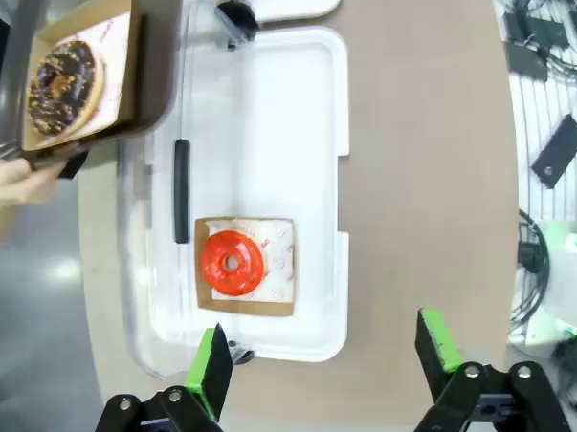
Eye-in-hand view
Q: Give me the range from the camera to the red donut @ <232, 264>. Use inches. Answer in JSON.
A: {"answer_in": 18.5}
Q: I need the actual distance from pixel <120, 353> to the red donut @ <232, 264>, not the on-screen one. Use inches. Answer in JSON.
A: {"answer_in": 13.5}
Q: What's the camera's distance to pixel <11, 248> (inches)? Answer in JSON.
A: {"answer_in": 71.8}
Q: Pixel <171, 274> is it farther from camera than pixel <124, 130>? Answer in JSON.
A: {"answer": true}
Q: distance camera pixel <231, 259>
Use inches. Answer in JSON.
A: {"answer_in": 18.5}
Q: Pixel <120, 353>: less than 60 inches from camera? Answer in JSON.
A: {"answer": true}
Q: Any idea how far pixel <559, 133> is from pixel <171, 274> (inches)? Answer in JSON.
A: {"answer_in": 29.0}
